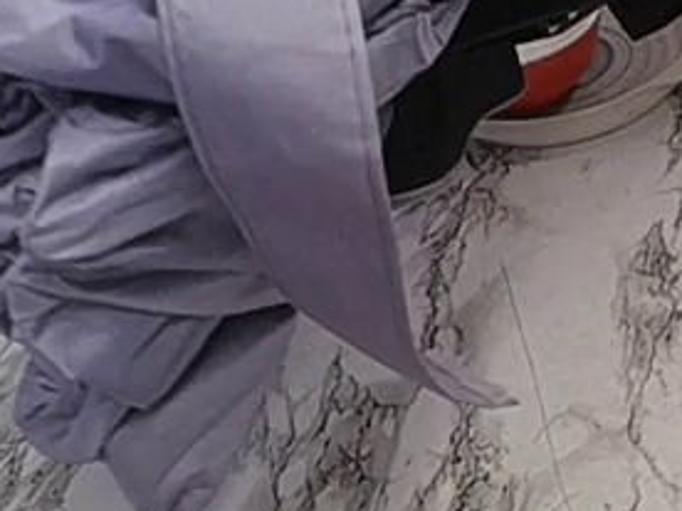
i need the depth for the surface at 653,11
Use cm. Estimated at 21.7 cm.
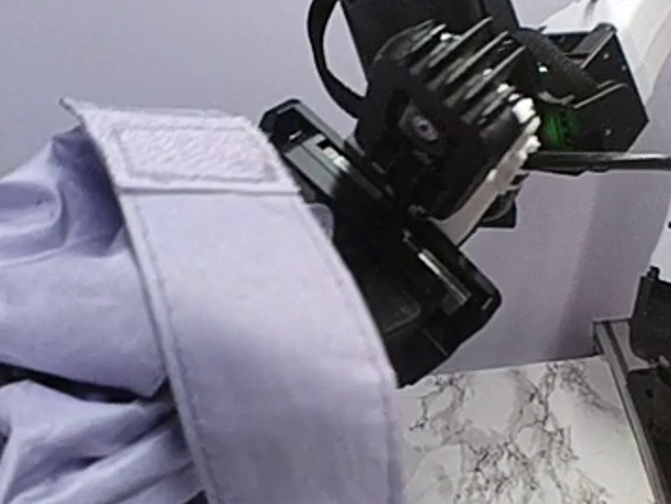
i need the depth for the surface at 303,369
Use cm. Estimated at 8.0 cm.
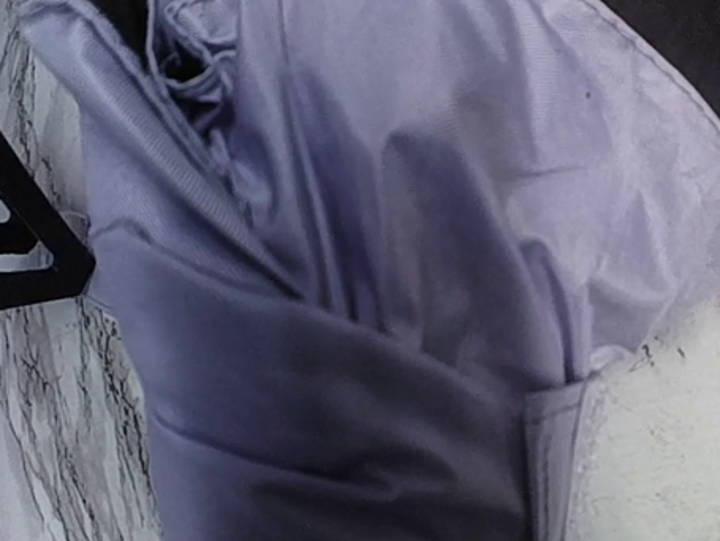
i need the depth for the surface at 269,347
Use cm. Estimated at 11.5 cm.
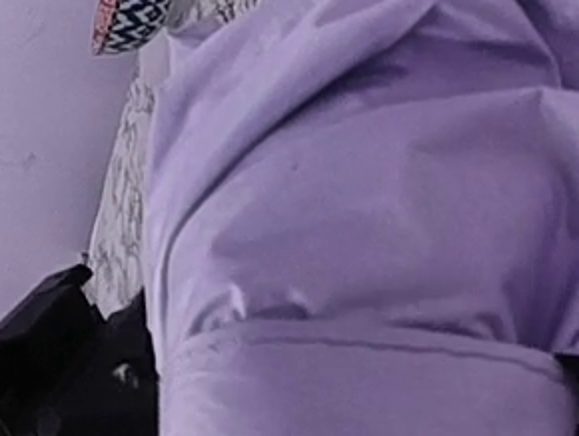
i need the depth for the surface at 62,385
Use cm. Estimated at 14.1 cm.
